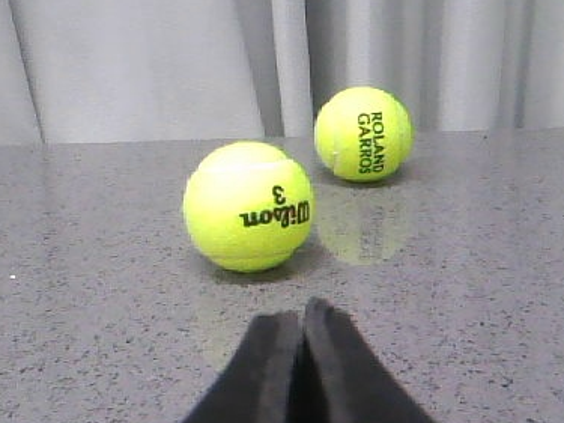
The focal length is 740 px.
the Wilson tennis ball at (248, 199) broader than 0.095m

No

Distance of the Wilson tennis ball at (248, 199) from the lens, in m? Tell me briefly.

Looking through the camera, the Wilson tennis ball at (248, 199) is about 0.356m away.

